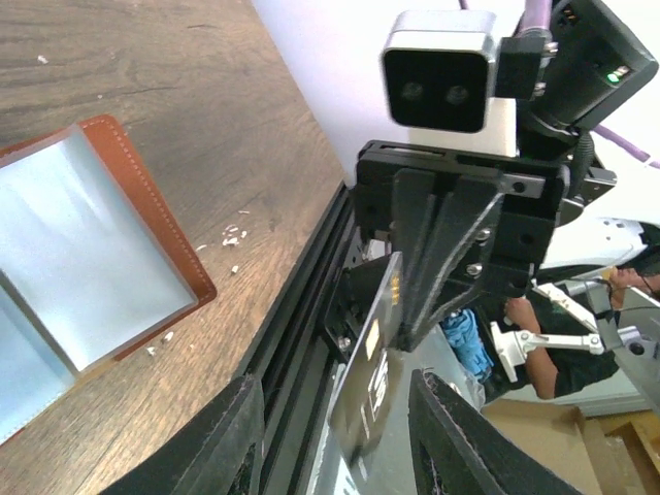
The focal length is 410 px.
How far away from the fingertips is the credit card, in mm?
26
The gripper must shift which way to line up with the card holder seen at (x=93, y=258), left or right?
left
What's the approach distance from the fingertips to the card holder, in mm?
93
